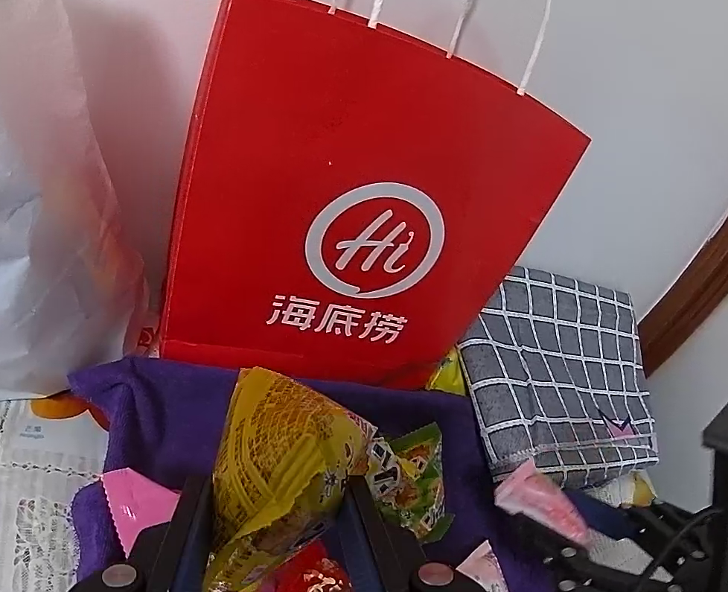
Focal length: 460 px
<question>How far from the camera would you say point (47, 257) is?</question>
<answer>18.2 centimeters.</answer>
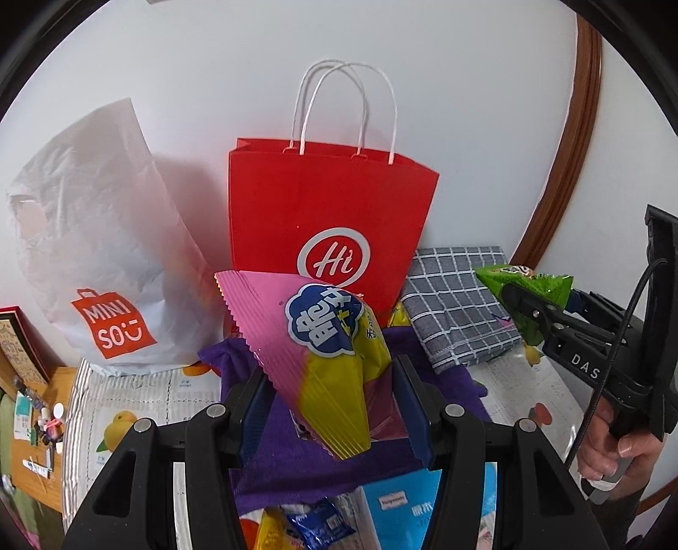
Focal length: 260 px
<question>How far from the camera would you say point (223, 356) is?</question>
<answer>30.0 centimeters.</answer>
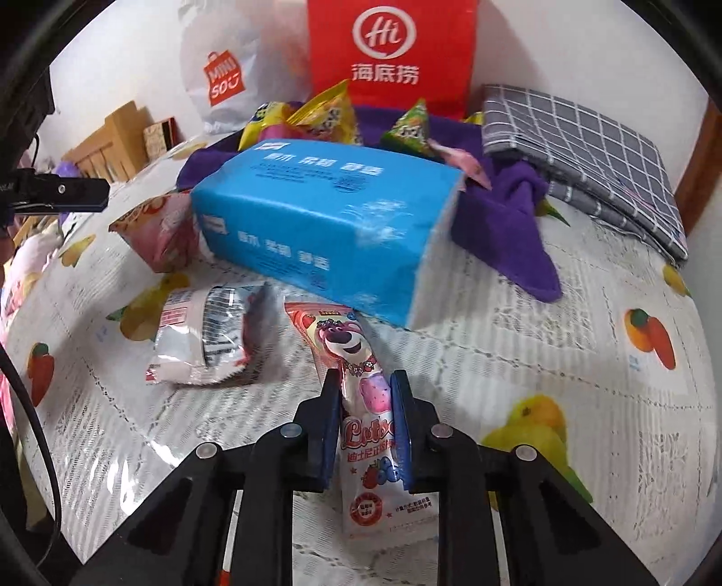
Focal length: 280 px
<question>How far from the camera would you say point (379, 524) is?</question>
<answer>7.3 centimeters.</answer>
